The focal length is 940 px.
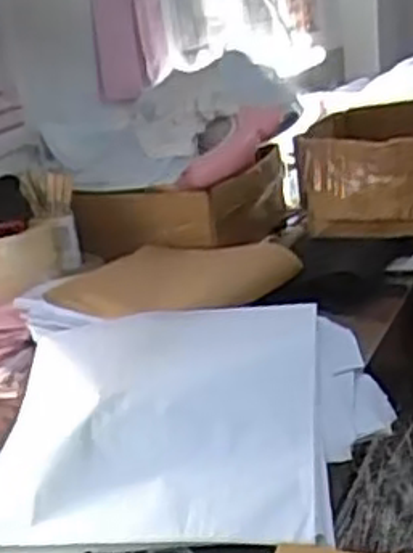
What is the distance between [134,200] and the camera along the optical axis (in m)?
1.488

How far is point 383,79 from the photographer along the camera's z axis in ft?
9.469

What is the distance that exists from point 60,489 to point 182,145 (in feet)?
2.700

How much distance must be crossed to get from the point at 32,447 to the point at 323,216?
2.393 ft

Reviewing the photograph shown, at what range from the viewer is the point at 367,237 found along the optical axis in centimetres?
145.8

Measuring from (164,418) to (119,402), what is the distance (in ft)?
0.159

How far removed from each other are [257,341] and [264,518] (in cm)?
26.3

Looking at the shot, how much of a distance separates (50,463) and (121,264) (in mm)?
526

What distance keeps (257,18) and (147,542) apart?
1.993m

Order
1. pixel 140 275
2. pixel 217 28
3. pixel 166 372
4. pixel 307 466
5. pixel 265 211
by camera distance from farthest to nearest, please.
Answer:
pixel 217 28, pixel 265 211, pixel 140 275, pixel 166 372, pixel 307 466

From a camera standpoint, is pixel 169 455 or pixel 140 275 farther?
pixel 140 275

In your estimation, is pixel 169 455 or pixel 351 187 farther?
pixel 351 187

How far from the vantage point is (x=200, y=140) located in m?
1.564

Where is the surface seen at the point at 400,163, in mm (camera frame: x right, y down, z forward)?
(287, -166, 1406)

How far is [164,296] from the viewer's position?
1323mm

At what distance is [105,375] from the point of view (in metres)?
0.964

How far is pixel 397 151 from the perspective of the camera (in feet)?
4.576

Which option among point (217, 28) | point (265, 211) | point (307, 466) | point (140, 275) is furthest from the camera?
point (217, 28)

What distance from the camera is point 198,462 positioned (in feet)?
2.840

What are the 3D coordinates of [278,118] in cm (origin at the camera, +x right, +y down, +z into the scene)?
(12.9, -27.4, 169.7)

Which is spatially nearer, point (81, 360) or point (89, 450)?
point (89, 450)

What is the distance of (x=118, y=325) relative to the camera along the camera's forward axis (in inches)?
42.81

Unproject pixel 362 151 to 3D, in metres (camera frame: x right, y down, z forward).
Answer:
(0.232, -0.183, 1.421)
